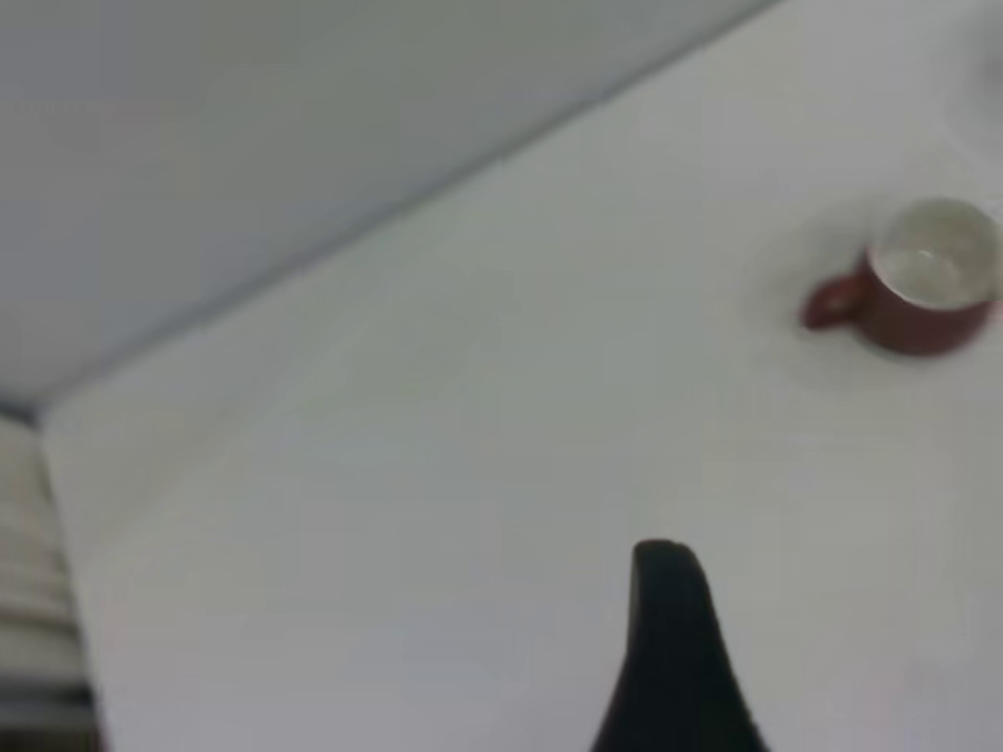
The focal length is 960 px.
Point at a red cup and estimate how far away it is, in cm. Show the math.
Pixel: (917, 296)
Opposite edges: (873, 244), (962, 343)
Size in pixels = sqrt((962 - 873)^2 + (343 - 244)^2) = 133 px
Real size: about 8.9 cm
Distance = focal length * real size / size in pixels = 960 * 8.9 / 133 = 64.2 cm
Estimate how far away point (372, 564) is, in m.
0.708
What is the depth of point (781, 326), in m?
0.699
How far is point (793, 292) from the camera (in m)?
0.706
